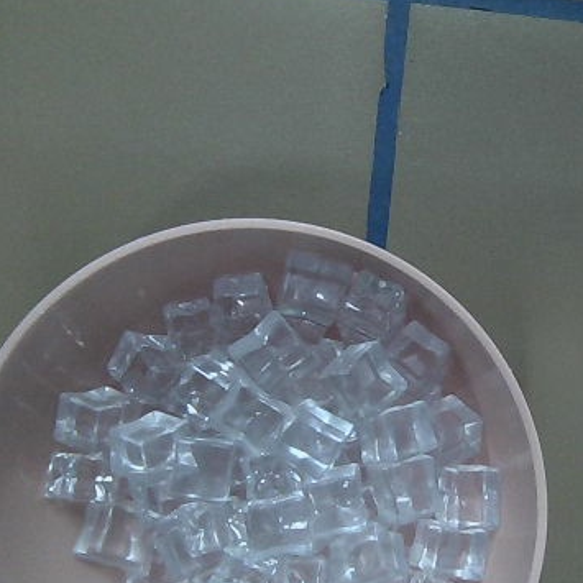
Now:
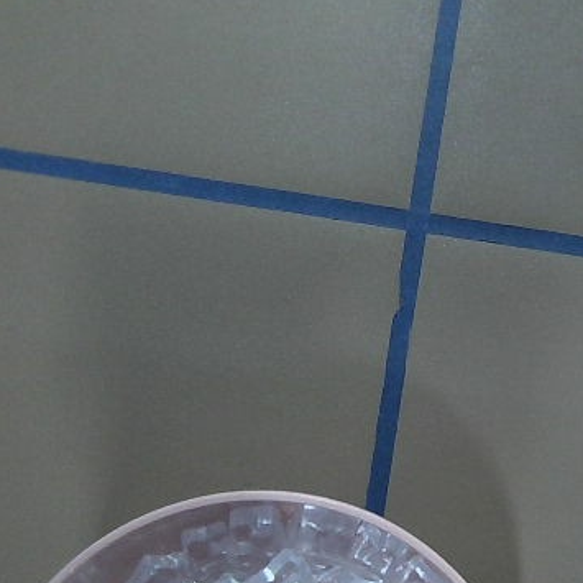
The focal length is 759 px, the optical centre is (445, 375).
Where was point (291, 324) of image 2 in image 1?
[271, 106]
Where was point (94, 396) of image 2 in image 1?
[68, 192]
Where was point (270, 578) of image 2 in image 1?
[258, 344]
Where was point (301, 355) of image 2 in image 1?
[284, 140]
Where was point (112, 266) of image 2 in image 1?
[79, 52]
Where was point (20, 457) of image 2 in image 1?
out of view
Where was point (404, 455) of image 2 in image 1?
[399, 243]
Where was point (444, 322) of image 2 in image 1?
[434, 98]
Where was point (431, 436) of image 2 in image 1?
[425, 221]
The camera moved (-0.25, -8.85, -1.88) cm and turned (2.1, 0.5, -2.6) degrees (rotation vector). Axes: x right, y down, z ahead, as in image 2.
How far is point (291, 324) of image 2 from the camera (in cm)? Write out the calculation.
In image 1: (271, 106)
Lens distortion: small
With the camera's turn undone = (271, 106) rotated by (-2.1, -0.5, 2.6) degrees = (278, 129)
Parallax in y = 129 - 324 = -195 px
Pixels from centre = 129 - 375 = -246 px
Depth = (focal length * move down - pixels from centre * move ahead) / parallax = (759 * (-8.85) - (-246) * (-1.88)) / (-195) = (-6717.15 - 462.48) / (-195) = -7179.63 / (-195) = 36.8 cm
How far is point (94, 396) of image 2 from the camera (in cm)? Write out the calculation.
In image 1: (68, 192)
Lens distortion: small
With the camera's turn undone = (68, 192) rotated by (-2.1, -0.5, 2.6) degrees = (71, 204)
Parallax in y = 204 - 396 = -192 px
Pixels from centre = 204 - 375 = -171 px
Depth = (focal length * move down - pixels from centre * move ahead) / parallax = (759 * (-8.85) - (-171) * (-1.88)) / (-192) = (-6717.15 - 321.48) / (-192) = -7038.63 / (-192) = 36.7 cm
